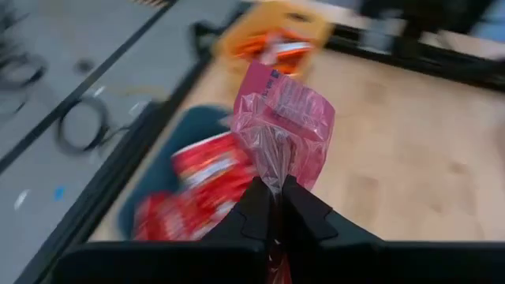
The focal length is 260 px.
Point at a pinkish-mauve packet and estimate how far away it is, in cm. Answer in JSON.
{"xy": [282, 113], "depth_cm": 10.7}
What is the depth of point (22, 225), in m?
1.152
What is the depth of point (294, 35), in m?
0.500
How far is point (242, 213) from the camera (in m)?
0.071
